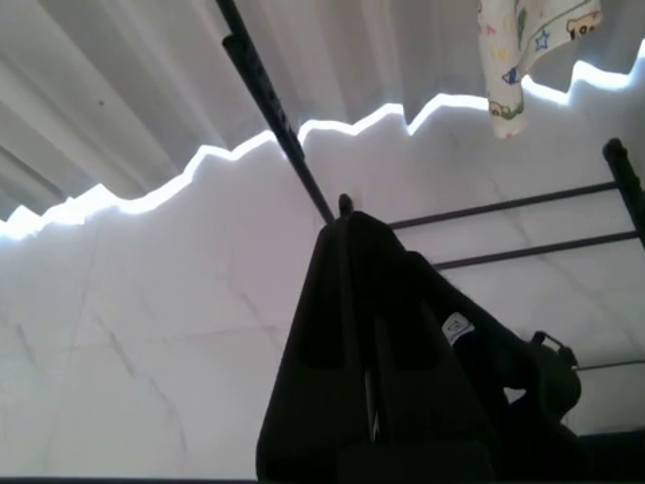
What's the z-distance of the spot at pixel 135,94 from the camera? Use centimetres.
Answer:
124.8 centimetres.
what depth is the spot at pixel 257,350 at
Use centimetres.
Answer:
115.2 centimetres.
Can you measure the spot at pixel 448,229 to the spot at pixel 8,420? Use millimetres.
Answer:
1386 millimetres.
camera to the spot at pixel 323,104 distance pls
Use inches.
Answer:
54.6 inches.
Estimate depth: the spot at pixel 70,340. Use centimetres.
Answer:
132.9 centimetres.
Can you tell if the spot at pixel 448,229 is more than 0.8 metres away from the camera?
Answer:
Yes.
